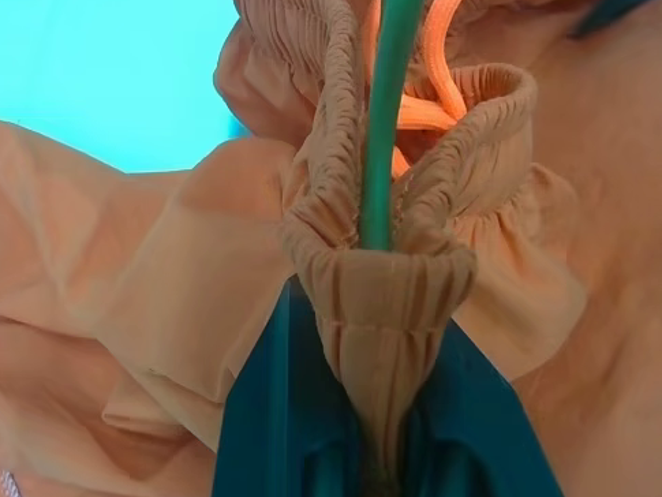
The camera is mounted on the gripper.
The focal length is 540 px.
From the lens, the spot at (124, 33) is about 28.4cm away.
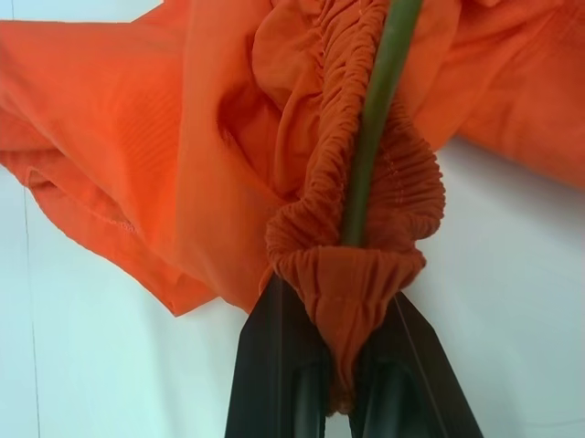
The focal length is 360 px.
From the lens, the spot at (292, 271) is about 6.3cm away.
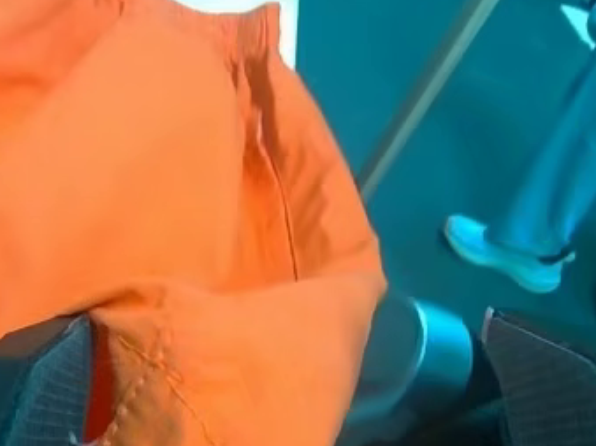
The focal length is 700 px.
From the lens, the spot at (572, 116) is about 132.0cm away.
